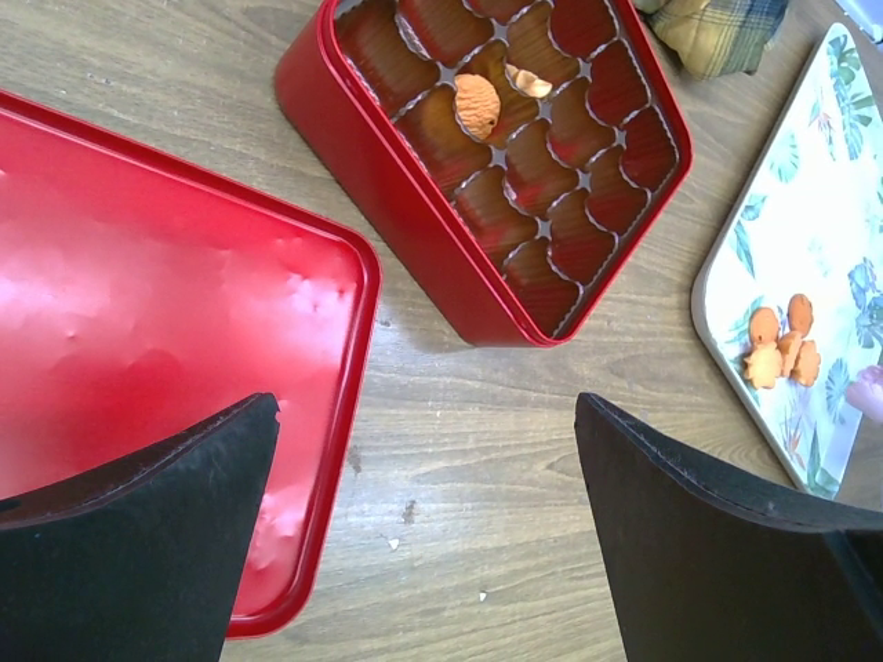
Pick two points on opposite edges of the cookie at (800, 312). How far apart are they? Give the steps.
Actual size ≈ 3.7 cm
Endpoints: (800, 294), (800, 333)
Apparent size = 333 - 294 = 39 px
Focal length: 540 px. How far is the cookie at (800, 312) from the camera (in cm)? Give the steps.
Distance = focal length · actual size / apparent size = 540 · 3.7 / 39 = 51.2 cm
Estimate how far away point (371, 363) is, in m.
0.273
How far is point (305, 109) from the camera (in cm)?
23.6
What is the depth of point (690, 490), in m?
0.081
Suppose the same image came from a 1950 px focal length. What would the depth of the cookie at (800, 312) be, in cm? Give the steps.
Distance = focal length · actual size / apparent size = 1950 · 3.7 / 39 = 185.0 cm
